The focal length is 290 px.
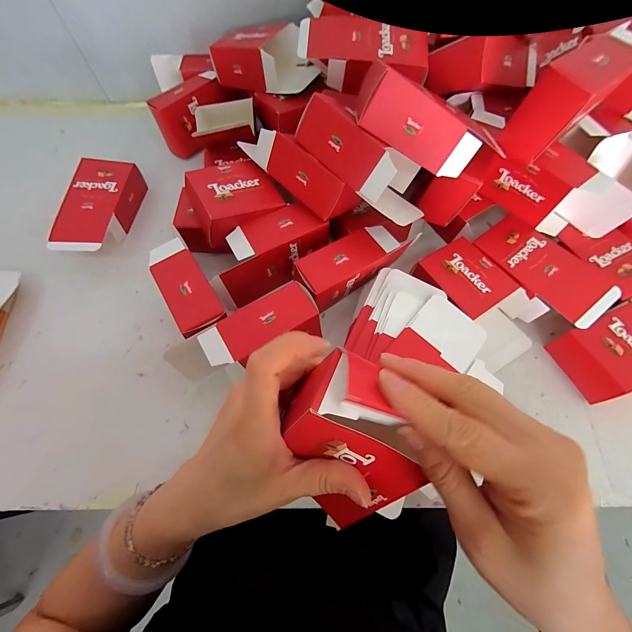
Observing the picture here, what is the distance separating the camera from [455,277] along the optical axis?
37.5cm

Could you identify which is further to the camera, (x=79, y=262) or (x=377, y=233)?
(x=79, y=262)

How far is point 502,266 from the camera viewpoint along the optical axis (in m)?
0.381

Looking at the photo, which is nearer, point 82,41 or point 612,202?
point 612,202

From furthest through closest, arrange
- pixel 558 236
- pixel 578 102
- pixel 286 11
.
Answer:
pixel 286 11 > pixel 558 236 > pixel 578 102

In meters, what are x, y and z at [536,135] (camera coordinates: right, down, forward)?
(0.235, -0.192, 0.312)

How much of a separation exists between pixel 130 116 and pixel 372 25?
0.531 meters

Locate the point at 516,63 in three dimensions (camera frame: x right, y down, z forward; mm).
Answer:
(257, -324, 376)

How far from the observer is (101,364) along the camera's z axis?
0.387 metres

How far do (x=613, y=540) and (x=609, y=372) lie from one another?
3.410 feet

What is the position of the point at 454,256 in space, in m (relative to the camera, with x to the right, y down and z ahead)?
(0.183, -0.079, 0.387)

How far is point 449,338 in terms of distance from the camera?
1.113 feet

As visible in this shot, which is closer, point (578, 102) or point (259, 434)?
point (259, 434)

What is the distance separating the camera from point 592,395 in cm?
34.2

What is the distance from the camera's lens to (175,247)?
1.175 ft

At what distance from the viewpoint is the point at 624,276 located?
0.367 m

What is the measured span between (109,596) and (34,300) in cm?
39.1

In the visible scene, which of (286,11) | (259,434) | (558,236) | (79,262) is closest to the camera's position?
(259,434)

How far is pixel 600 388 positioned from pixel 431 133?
1.116ft

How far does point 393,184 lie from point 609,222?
10.78 inches

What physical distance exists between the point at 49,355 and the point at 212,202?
299 millimetres

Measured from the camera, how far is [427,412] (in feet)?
0.449

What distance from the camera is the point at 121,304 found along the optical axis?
41.8 centimetres
